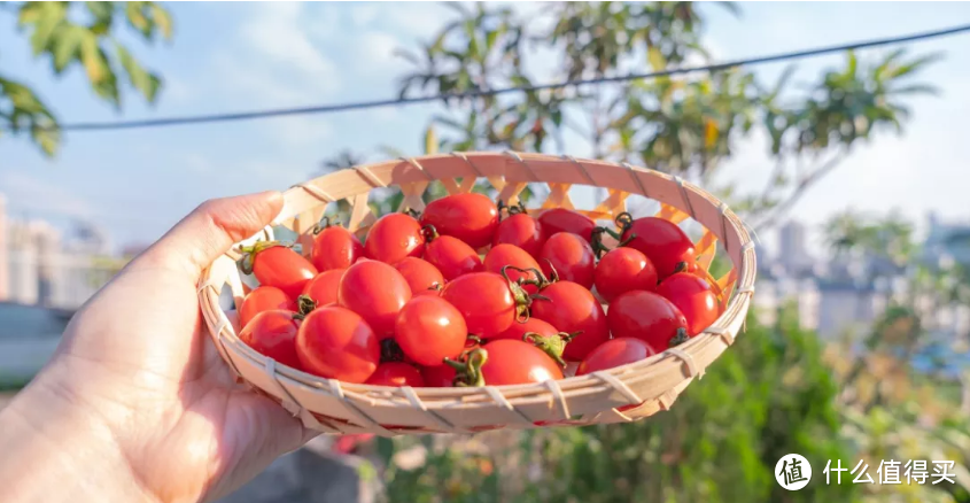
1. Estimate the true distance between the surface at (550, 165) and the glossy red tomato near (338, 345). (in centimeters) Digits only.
16.7
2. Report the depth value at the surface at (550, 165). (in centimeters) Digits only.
46.4
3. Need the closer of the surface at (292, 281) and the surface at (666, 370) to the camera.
surface at (666, 370)
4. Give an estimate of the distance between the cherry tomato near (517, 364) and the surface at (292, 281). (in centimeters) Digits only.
13.4
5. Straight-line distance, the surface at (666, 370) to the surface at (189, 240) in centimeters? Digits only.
20.8
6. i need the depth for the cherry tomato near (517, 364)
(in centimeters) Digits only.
34.6
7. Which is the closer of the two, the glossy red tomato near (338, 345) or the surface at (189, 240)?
glossy red tomato near (338, 345)
